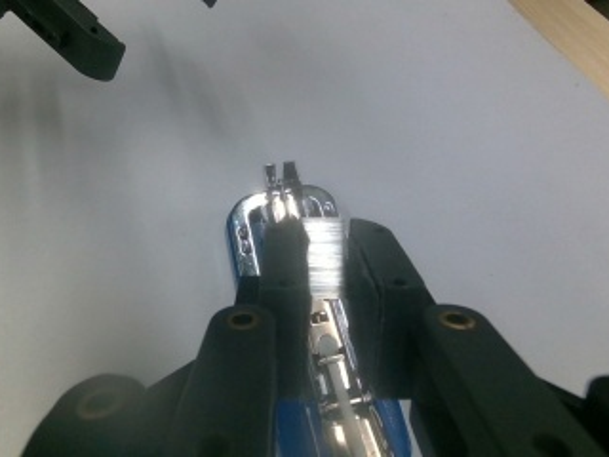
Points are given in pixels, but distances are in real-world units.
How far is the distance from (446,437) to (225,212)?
176mm

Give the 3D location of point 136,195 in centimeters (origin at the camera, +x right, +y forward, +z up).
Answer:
(-9.3, 22.4, 1.8)

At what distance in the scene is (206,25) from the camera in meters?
0.313

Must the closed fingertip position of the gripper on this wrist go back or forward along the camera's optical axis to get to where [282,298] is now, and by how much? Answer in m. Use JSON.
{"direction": "back", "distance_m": 0.038}

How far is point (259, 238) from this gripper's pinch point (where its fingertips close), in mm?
84

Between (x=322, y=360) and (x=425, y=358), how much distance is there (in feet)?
0.287

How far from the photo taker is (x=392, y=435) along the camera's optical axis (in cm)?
14.6

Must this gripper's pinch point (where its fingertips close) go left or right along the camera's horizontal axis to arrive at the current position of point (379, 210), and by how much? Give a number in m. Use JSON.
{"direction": "right", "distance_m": 0.036}

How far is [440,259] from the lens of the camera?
21.0 centimetres

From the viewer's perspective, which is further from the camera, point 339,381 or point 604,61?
point 604,61

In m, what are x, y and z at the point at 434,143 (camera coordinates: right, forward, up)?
(0.079, 0.254, 0.051)

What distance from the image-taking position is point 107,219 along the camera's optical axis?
21.5 centimetres

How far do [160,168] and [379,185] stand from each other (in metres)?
0.125

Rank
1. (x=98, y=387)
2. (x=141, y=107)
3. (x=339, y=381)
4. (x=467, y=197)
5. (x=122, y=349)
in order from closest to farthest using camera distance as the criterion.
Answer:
(x=98, y=387)
(x=339, y=381)
(x=122, y=349)
(x=467, y=197)
(x=141, y=107)

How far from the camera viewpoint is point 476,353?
62 millimetres

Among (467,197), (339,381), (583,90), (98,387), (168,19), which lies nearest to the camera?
(98,387)

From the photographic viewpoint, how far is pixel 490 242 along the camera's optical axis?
0.710 feet

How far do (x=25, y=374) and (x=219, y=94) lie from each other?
0.192 m

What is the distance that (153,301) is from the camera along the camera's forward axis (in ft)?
0.627

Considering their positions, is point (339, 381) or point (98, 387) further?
point (339, 381)

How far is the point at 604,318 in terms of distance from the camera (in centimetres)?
19.6

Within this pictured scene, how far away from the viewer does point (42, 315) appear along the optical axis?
0.608 feet

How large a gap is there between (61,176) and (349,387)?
0.195 metres

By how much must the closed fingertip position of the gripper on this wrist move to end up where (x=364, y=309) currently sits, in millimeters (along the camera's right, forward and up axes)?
(8, -31, -10)

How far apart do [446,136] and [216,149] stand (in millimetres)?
141

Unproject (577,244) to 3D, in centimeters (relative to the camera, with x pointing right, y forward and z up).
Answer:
(14.0, 21.8, -0.8)
